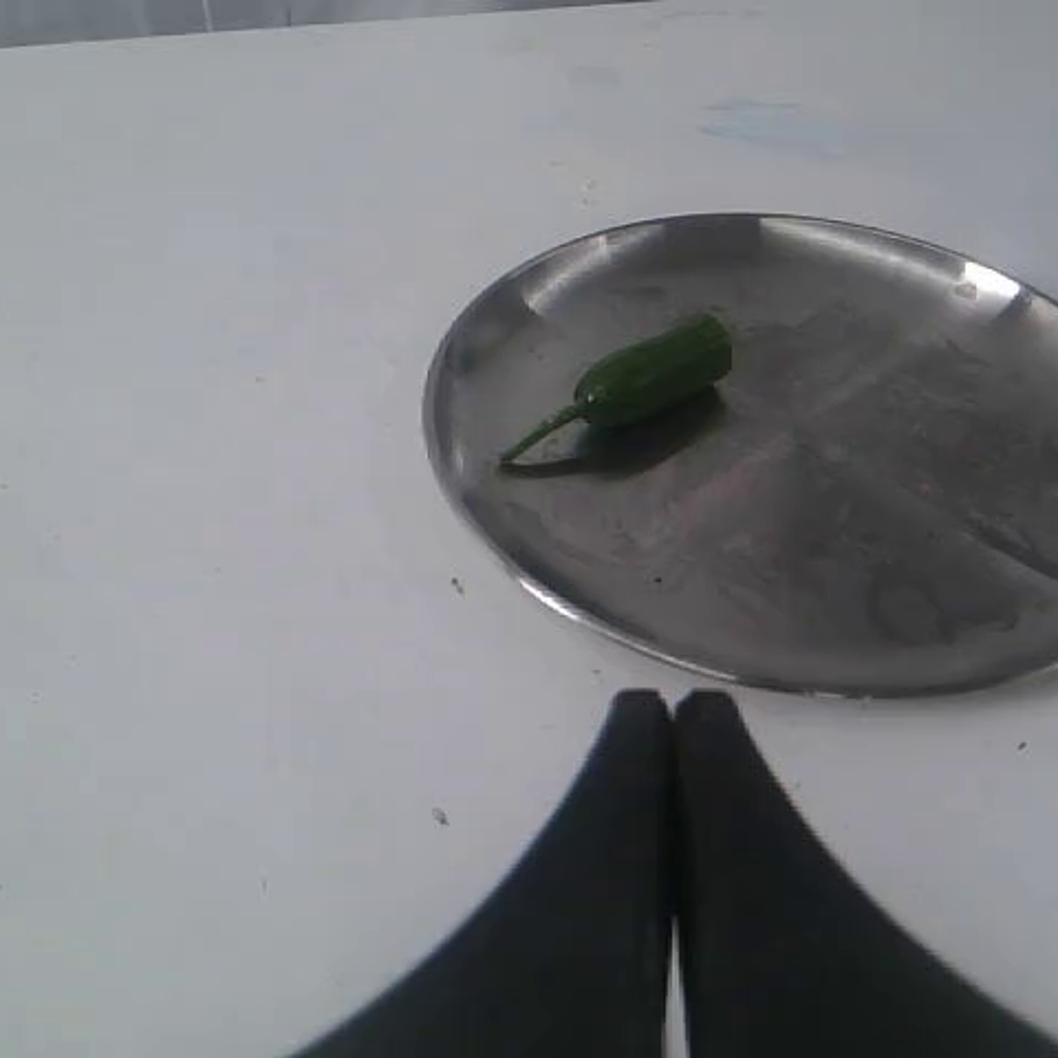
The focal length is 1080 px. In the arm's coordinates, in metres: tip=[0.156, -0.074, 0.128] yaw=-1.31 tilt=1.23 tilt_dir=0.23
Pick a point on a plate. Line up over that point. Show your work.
Plate: pixel (948, 554)
Spot straight below the gripper: below the picture
Error right in the picture ≈ 0.099 m
Error up in the picture ≈ 0.170 m
Picture right, in the arm's axes = (cos(yaw), sin(yaw)) = (cos(-1.31), sin(-1.31)) = (0.258, -0.966)
Picture up, in the arm's axes = (-sin(yaw), cos(yaw)) = (0.966, 0.258)
Move = error right × picture right + error up × picture up = 0.099 × (0.258, -0.966) + 0.170 × (0.966, 0.258) = (0.190, -0.052) m
Target = tip + move = (0.156, -0.074) + (0.190, -0.052) = (0.346, -0.126) m
Distance to move = √(0.190² + (-0.052)²) = 0.197 m
Lined up before the move (within 0.02 m)? 0.197 ≥ 0.02, so no
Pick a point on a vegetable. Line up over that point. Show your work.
Vegetable: pixel (657, 366)
Spot straight below the gripper: below the picture
Error right in the picture ≈ 0.007 m
Error up in the picture ≈ 0.232 m
Picture right, in the arm's axes = (cos(yaw), sin(yaw)) = (cos(-1.31), sin(-1.31)) = (0.258, -0.966)
Picture up, in the arm's axes = (-sin(yaw), cos(yaw)) = (0.966, 0.258)
Move = error right × picture right + error up × picture up = 0.007 × (0.258, -0.966) + 0.232 × (0.966, 0.258) = (0.226, 0.053) m
Target = tip + move = (0.156, -0.074) + (0.226, 0.053) = (0.382, -0.021) m
Distance to move = √(0.226² + 0.053²) = 0.232 m
Lined up before the move (within 0.02 m)? 0.232 ≥ 0.02, so no
